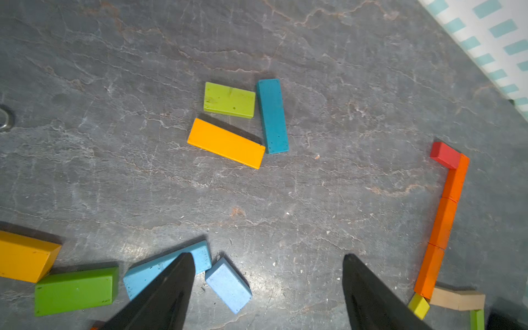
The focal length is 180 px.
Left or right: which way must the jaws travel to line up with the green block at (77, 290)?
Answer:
Hmm, left.
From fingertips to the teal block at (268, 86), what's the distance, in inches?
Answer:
The teal block at (268, 86) is 7.9 inches away.
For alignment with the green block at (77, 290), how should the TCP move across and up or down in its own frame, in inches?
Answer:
Move the gripper 7.4 inches to the left and 4.0 inches down.
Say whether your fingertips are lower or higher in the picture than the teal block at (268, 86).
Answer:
In the picture, the fingertips appear lower than the teal block at (268, 86).
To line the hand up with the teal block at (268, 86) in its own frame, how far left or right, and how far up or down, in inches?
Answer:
The alignment correction needed for the teal block at (268, 86) in gripper coordinates is 0.1 inches to the right and 2.4 inches up.
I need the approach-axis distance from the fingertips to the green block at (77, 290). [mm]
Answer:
That'd be 46 millimetres.
